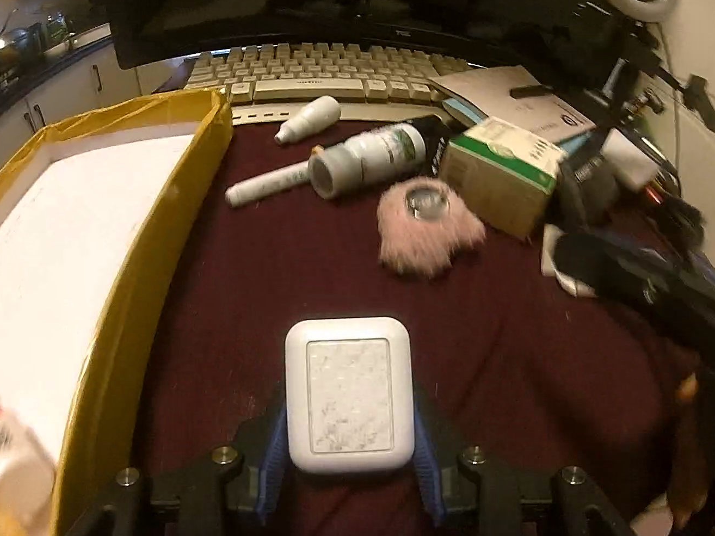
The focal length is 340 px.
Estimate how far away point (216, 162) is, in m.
0.21
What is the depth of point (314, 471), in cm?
9.4
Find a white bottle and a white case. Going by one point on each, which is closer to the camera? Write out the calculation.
White bottle: pixel (319, 115), depth ≈ 24.4 cm
White case: pixel (349, 370), depth ≈ 10.1 cm
Compare the depths: 10.1 < 24.4
Closer to the camera: white case
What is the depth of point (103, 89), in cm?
87.8
